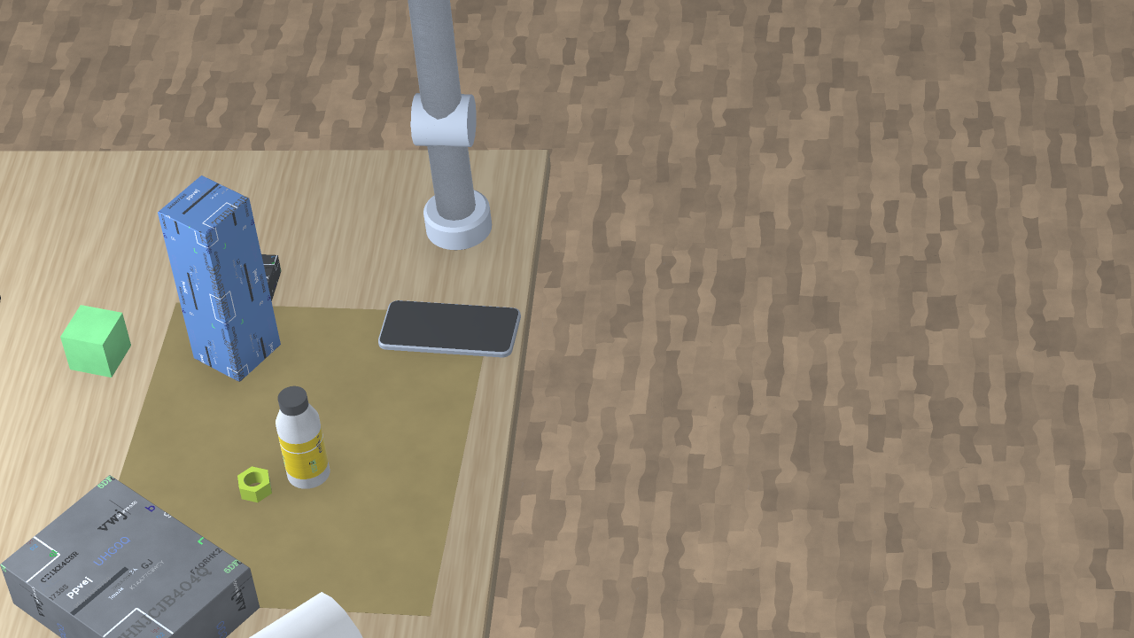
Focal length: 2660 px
1. In this picture, how far from the camera is the box at (x=220, y=277)? I need it in m. Roughly is fine.
About 2.8 m.
2. Depth of the bottle at (x=301, y=439) from the viewer? I need it in m. Roughly is fine.
About 2.7 m.
3. From where this photo was taken, how far away is the block at (x=96, y=341)? I need it in m. Roughly is fine.
About 2.9 m.
